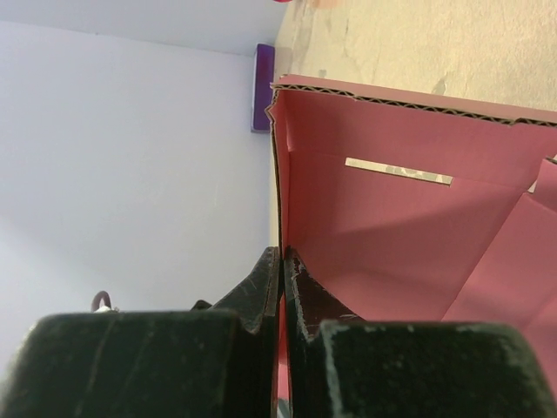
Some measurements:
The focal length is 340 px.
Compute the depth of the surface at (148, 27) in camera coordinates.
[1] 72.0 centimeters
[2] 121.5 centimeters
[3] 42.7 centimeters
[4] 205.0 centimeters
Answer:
1
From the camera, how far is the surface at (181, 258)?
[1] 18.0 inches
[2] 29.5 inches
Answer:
2
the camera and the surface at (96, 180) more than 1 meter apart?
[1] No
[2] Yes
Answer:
1
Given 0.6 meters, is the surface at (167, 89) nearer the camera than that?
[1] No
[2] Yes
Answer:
1
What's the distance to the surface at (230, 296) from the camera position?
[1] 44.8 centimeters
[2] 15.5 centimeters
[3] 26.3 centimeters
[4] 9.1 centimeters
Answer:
4
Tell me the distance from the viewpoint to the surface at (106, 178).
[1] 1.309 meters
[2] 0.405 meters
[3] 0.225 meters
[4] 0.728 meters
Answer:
4
